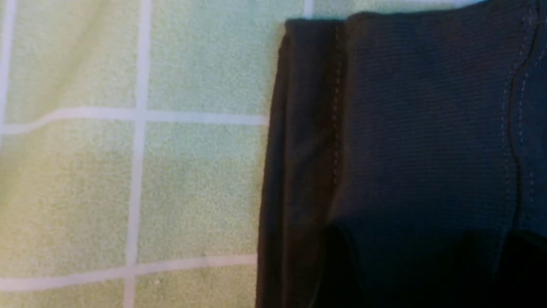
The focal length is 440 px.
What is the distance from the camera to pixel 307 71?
11.9 cm

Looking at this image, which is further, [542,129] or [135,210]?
[542,129]

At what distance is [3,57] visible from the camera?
0.375 ft

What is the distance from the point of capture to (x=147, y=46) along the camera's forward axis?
4.11 inches

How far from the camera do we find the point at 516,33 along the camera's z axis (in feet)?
0.413

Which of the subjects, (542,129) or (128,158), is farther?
(542,129)

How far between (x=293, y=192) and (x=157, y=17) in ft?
0.184

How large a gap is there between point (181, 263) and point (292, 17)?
0.072m

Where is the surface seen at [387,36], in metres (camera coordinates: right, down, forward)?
(0.031, -0.032, 0.121)

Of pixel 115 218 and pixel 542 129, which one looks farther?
pixel 542 129

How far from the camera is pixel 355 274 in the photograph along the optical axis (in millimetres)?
97

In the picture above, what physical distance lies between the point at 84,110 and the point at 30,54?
1.18 inches

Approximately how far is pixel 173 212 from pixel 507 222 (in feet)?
0.291

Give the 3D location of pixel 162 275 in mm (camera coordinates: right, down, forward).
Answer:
(-28, 30, 108)

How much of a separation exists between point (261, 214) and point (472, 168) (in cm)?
5.8

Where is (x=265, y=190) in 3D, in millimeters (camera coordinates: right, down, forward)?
(-2, 10, 118)

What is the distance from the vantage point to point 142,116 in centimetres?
10.4

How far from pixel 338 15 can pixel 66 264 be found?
0.096m

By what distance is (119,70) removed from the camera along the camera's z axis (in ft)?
0.337

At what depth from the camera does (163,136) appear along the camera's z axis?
0.350 feet

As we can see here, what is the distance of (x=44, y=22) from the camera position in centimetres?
11.7
